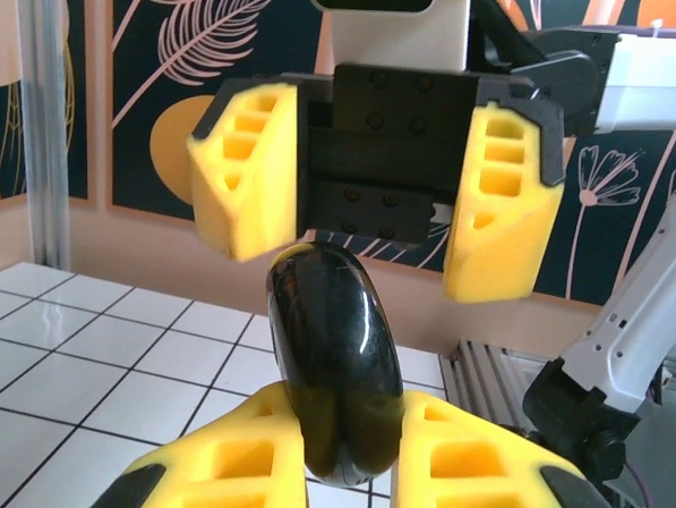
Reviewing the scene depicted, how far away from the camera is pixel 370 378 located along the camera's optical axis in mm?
73

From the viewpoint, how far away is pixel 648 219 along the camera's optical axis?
2.200 ft

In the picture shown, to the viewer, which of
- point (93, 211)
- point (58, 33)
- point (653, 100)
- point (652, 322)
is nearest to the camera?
point (653, 100)

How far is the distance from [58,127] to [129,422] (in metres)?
0.502

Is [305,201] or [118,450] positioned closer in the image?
[305,201]

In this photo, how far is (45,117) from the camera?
693mm

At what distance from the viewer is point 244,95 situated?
14.5 cm

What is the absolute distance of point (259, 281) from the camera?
772mm

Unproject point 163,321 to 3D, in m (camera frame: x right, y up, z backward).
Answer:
(-0.254, -0.098, -0.651)

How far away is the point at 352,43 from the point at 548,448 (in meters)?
0.425

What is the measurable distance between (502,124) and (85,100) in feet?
2.467

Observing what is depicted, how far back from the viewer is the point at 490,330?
758 millimetres

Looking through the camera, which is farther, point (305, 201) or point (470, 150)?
point (305, 201)

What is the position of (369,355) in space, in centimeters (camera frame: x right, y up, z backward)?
(0.5, -1.7, -7.4)

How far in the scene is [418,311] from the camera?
2.494ft

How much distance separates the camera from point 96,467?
40.9 centimetres

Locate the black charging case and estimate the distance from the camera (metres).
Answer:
[324,365], 0.071 metres

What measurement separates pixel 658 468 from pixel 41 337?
0.794 meters
